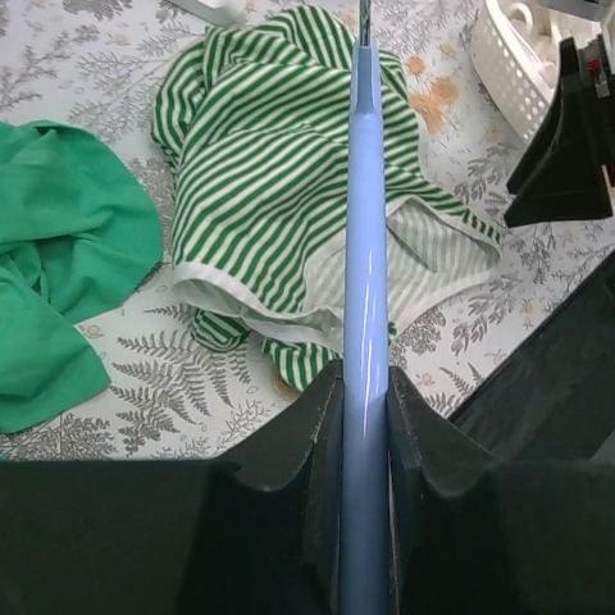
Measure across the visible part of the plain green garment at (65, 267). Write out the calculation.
Physical size ≈ 22.1 cm
Edges: (65, 127), (65, 409)
Size in the image = 409 − 127 = 282 px
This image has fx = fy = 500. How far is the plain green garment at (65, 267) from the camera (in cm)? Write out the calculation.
Distance = focal length × physical size ÷ size in the image = 500 × 22.1 ÷ 282 = 39.2 cm
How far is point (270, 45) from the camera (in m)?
0.413
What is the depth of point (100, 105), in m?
0.421
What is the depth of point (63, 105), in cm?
41.3
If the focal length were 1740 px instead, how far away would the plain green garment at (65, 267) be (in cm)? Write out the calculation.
Distance = focal length × physical size ÷ size in the image = 1740 × 22.1 ÷ 282 = 136.4 cm
